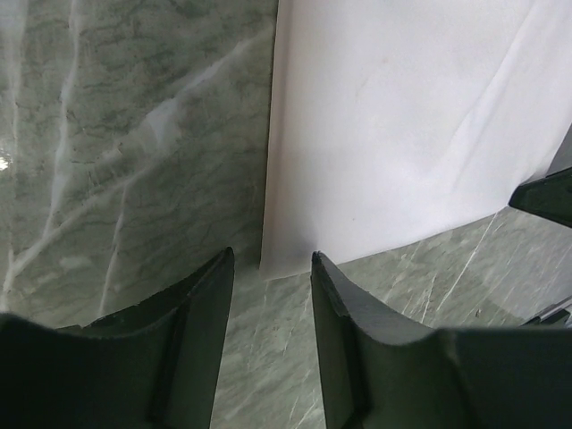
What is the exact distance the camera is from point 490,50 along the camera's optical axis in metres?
0.173

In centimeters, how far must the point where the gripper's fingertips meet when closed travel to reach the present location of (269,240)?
1.3

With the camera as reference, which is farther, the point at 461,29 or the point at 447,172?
the point at 447,172

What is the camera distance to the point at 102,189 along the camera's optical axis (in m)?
0.114

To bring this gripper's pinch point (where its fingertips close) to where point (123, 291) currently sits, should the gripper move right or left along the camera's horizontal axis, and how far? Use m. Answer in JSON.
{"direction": "left", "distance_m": 0.056}

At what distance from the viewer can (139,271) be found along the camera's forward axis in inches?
5.27

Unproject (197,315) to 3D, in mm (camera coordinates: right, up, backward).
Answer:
(-23, -26, -93)

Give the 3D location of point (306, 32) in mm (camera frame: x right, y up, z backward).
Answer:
(8, 67, -126)

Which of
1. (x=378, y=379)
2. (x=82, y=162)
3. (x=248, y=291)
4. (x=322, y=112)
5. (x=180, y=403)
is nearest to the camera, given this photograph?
(x=378, y=379)

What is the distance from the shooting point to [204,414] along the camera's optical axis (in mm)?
101

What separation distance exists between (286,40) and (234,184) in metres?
0.056

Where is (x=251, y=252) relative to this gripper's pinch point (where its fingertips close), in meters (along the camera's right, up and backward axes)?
(-0.009, 0.002, -0.009)

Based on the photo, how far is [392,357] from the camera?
0.150 ft

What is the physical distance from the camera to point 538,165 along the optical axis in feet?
0.834

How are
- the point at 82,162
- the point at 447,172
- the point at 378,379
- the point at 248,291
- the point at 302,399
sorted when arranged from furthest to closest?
the point at 302,399 > the point at 447,172 > the point at 248,291 > the point at 82,162 > the point at 378,379

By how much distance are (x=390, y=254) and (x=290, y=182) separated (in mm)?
98

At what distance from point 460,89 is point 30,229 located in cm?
18.9

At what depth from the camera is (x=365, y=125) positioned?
15.1 cm

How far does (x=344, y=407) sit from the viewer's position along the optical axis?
7.2 cm

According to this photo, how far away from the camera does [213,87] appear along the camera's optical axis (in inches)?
4.66

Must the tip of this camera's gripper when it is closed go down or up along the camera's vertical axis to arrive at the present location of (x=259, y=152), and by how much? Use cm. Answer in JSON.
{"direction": "up", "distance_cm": 4.3}

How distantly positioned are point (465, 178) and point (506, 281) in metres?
0.194

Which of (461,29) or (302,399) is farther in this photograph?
(302,399)

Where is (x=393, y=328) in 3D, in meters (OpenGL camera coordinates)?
(0.022, -0.022, -0.070)

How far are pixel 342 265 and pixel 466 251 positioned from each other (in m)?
0.129

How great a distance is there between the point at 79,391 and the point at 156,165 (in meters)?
0.086

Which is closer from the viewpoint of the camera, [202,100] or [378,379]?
[378,379]
